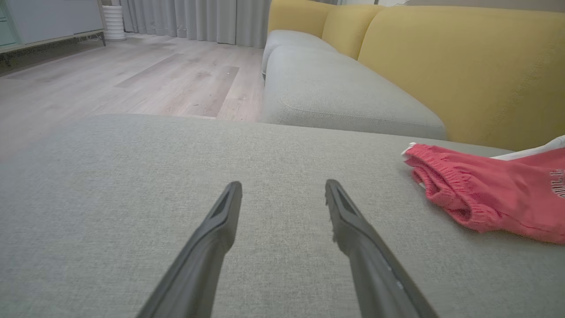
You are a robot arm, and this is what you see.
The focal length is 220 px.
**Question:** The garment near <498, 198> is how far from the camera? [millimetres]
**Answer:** approximately 216 millimetres

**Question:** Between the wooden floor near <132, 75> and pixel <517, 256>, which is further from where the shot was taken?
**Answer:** the wooden floor near <132, 75>

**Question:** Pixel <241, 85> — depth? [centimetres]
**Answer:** approximately 176.0 centimetres

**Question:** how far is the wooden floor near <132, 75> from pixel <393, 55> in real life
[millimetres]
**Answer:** approximately 1796 millimetres

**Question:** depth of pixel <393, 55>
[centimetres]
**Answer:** approximately 107.1 centimetres

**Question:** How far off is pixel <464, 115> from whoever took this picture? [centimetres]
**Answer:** approximately 65.4 centimetres

